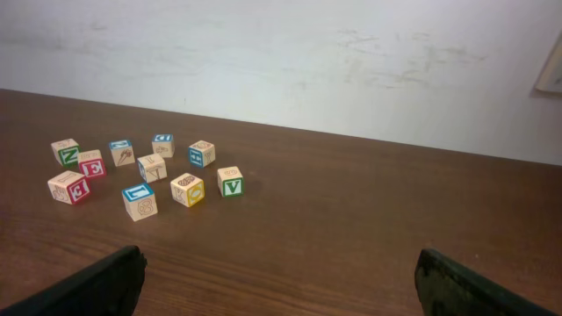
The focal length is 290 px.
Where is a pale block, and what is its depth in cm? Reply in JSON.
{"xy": [188, 185], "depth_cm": 37.1}
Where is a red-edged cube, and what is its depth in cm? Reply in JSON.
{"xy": [68, 188], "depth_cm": 35.7}
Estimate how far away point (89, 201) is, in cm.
37.5
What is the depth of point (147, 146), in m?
0.519
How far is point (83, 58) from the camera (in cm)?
65.8
